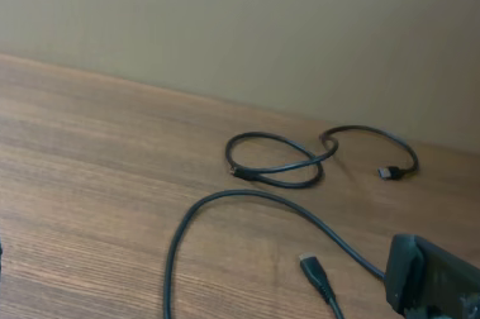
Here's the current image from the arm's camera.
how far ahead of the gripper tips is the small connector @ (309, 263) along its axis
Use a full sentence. Depth-wise, along the approach, the small connector @ (309, 263) lies in front of the fingers by 18.9 cm.
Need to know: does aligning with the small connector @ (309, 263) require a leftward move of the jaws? no
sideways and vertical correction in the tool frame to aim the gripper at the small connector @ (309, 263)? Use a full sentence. Aligning the claw with the small connector @ (309, 263) in the gripper frame takes 9.2 cm to the right and 19.7 cm down.
